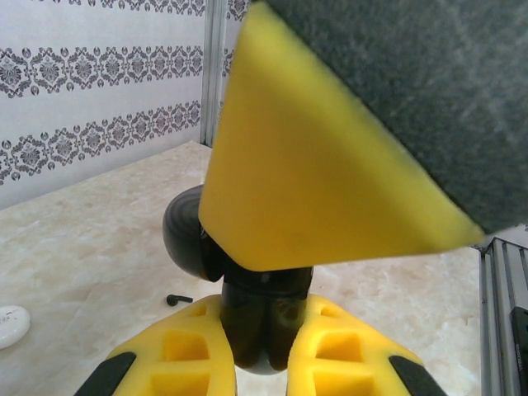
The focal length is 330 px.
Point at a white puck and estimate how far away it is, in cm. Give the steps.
Pixel: (13, 317)
Endpoints: (15, 306), (15, 342)
Size in pixels = 342 - 306 = 36 px
Real size ≈ 3.9 cm
Depth = focal length · real size / size in pixels = 330 · 3.9 / 36 = 35.8 cm
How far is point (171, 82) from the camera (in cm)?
75.8
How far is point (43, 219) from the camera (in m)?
0.516
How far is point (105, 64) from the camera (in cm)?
60.5
